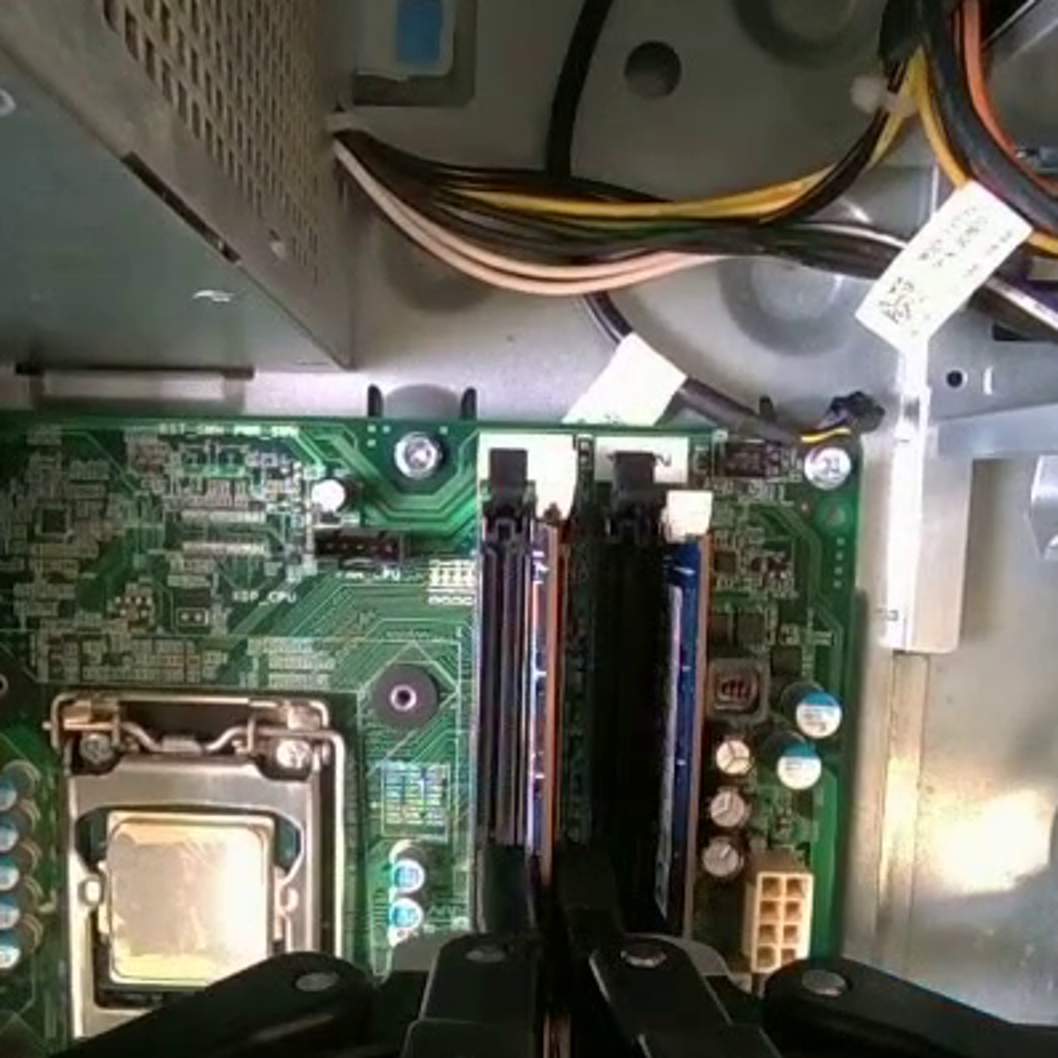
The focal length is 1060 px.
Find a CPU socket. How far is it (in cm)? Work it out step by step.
Location: (203, 800)
Opposite edges: (65, 865), (337, 848)
Span in pixels = √((337 - 65)² + (865 - 848)²) = 273 px
Actual span ≈ 4.9 cm
Depth = focal length × actual span / span in pixels = 1060 × 4.9 / 273 = 19.0 cm
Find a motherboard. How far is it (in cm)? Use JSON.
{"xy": [25, 720], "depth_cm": 19.2}
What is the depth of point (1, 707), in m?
0.192
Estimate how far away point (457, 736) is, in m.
0.188
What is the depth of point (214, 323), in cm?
13.9
